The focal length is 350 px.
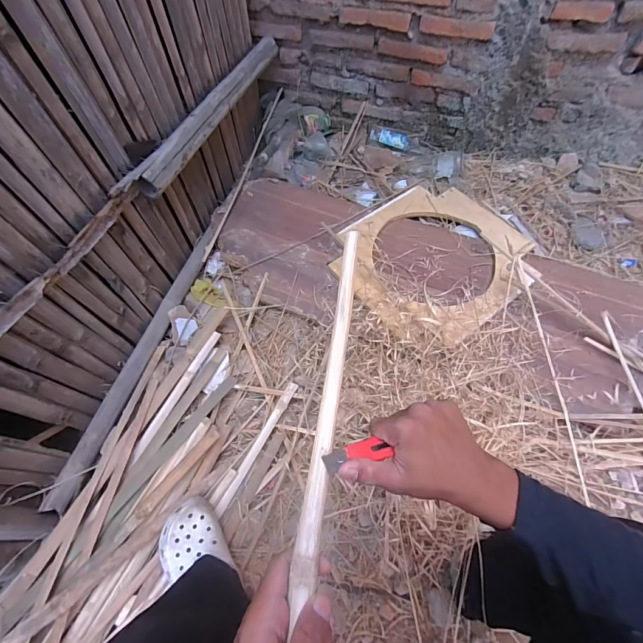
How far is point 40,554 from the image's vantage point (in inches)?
24.53

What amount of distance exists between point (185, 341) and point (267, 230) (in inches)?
15.60

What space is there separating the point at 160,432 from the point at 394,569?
53.7cm

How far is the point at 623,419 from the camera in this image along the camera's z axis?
2.391 ft

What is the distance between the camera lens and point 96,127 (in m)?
0.65

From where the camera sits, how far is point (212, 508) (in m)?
0.67

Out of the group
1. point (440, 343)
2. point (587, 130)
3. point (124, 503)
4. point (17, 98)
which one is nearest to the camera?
point (17, 98)

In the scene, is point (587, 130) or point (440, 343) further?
point (587, 130)

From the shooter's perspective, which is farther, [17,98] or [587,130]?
[587,130]

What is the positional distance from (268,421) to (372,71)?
1121mm

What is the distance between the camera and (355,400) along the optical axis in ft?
2.48

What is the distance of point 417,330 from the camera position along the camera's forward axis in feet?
2.70

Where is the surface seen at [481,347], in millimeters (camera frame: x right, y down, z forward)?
(360, 58, 785)

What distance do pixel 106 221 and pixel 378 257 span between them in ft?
2.12

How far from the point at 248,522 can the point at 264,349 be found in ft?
1.23

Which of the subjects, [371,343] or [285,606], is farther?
[371,343]

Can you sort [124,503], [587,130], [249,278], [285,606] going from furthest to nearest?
[587,130], [249,278], [124,503], [285,606]

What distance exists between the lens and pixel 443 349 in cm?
78.8

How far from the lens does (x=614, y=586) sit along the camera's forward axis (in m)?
0.26

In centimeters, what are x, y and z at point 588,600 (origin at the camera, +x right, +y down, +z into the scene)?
(20.8, 21.7, 27.1)

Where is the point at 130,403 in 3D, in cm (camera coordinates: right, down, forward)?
(-42.2, 18.1, 77.1)

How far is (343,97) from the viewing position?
121.4 cm

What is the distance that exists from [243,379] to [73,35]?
2.272ft
